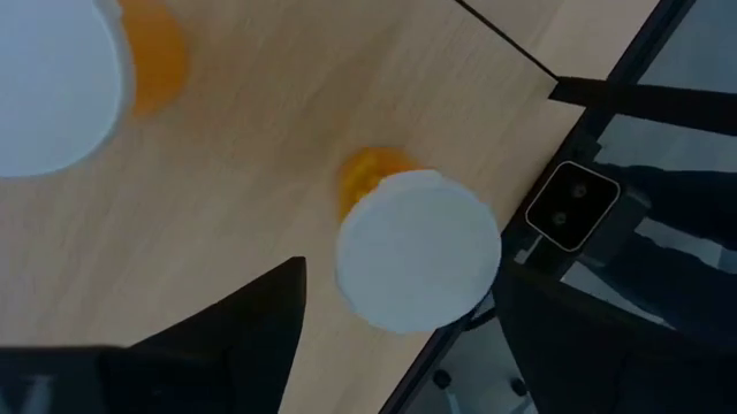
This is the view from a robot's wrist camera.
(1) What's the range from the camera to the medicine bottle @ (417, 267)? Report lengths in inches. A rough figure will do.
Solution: ~4 in
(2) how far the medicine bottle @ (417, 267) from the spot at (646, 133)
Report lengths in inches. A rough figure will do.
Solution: ~8 in
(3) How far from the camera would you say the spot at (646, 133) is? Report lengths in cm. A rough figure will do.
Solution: ~22 cm
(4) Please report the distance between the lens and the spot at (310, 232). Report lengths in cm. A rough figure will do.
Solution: ~17 cm
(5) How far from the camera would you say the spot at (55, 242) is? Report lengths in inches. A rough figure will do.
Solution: ~6 in
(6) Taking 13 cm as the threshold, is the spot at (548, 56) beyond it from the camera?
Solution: yes
